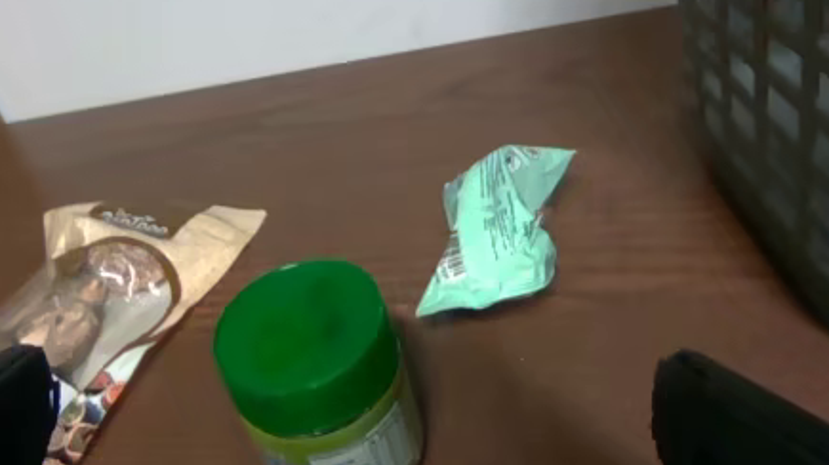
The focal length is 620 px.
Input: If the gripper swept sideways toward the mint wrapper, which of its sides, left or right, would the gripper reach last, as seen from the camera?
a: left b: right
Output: b
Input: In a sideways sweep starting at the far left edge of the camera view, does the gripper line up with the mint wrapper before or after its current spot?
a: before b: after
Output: b
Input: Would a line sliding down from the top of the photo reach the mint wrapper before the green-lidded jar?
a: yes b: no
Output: a
